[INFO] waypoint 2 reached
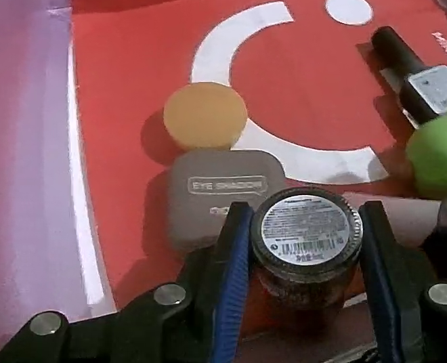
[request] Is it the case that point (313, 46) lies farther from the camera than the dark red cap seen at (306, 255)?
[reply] yes
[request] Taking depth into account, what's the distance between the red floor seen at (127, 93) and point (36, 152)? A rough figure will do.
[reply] approx. 6 cm
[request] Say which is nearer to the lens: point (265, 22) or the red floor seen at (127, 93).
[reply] the red floor seen at (127, 93)
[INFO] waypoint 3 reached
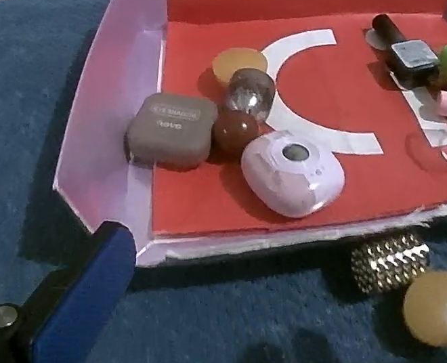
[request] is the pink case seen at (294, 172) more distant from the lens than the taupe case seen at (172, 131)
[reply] no
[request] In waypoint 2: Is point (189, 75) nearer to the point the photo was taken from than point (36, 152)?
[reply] no
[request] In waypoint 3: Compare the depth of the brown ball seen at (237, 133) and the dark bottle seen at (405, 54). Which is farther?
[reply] the dark bottle
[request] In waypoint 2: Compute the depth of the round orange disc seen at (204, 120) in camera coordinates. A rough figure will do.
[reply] approx. 18 cm
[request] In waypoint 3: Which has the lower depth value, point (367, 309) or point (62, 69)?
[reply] point (367, 309)
